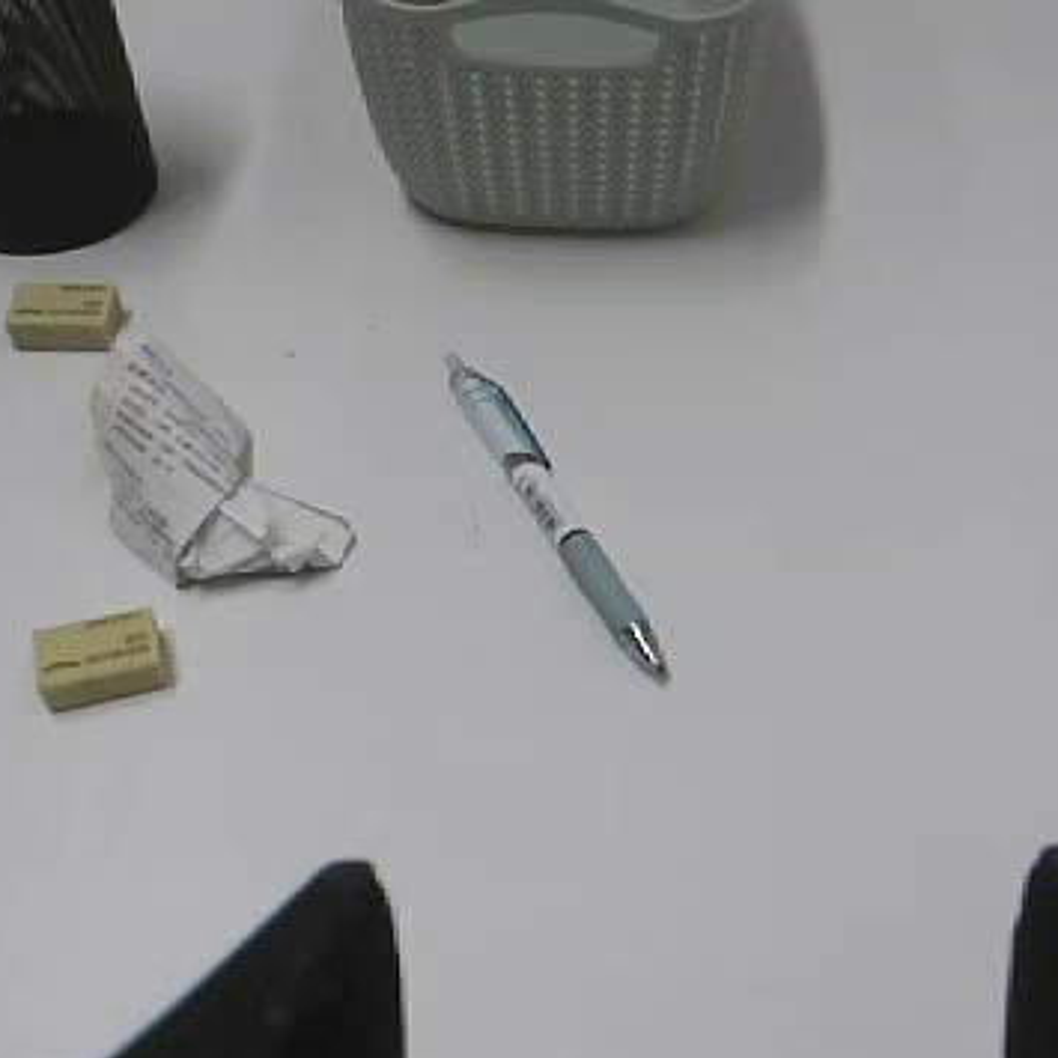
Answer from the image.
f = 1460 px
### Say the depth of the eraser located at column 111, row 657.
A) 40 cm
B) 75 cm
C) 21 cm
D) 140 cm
A) 40 cm

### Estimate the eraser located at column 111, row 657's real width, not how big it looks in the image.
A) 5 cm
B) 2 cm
B) 2 cm

